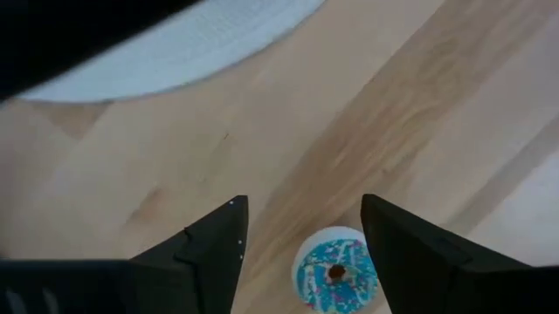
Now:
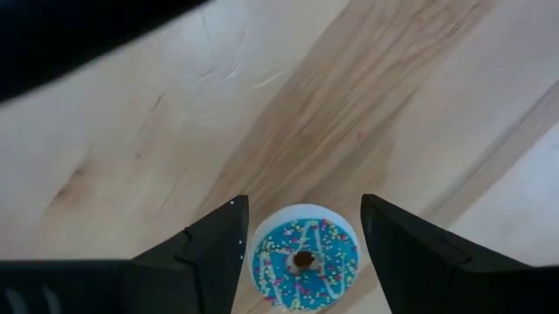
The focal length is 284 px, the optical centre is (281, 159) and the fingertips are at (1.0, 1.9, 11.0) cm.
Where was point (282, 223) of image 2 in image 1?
[324, 242]
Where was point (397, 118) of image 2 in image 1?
[415, 158]
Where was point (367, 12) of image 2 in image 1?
[393, 77]
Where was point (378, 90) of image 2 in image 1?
[400, 136]
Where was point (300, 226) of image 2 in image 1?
[338, 245]
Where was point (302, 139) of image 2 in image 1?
[339, 173]
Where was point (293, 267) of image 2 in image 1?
[328, 278]
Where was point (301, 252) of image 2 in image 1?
[335, 266]
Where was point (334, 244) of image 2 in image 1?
[364, 260]
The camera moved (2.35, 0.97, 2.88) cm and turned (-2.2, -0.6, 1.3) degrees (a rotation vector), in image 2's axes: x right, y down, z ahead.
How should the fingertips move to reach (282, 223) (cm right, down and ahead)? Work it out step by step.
Match in image 1: (324, 242)
Lens distortion: small
Corrected for the turn = (324, 242) rotated by (2.2, 0.6, -1.3) degrees = (328, 229)
Parallax in x = 328 − 282 = 46 px
Pixels from centre = 328 − 281 = 47 px
Depth = (focal length × move right − pixels from centre × move ahead) / parallax = (284 × 2.35 − 47 × 2.88) / 46 = (667.4 − 135.36) / 46 = 532.04 / 46 = 11.6 cm
Right of the camera = (x − centre x) × depth / focal length = (282 − 281) × 11.6 / 284 = 0.0 cm
Down from the camera = (y − centre y) × depth / focal length = (223 − 159) × 11.6 / 284 = 2.6 cm
Offset = (right, down, depth) − fingertips = (0.0, 2.6, 11.6) − (1.0, 1.9, 11.0) = (-1.0, 0.7, 0.6) cm
Between the fingers? yes
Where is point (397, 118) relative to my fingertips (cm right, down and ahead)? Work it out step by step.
Match in image 1: (415, 158)
Lens distortion: small
Corrected for the turn = (415, 158) rotated by (2.2, 0.6, -1.3) degrees = (419, 144)
Parallax in y = 144 − 118 = 26 px
Pixels from centre = 144 − 159 = -15 px
Depth = (focal length × move down − pixels from centre × move ahead) / parallax = (284 × 0.97 − (-15) × 2.88) / 26 = (275.48 − (-43.2)) / 26 = 318.68 / 26 = 12.3 cm
Right of the camera = (x − centre x) × depth / focal length = (397 − 281) × 12.3 / 284 = 5.0 cm
Down from the camera = (y − centre y) × depth / focal length = (118 − 159) × 12.3 / 284 = -1.8 cm
Offset = (right, down, depth) − fingertips = (5.0, -1.8, 12.3) − (1.0, 1.9, 11.0) = (4.0, -3.7, 1.3) cm
Between the fingers? no
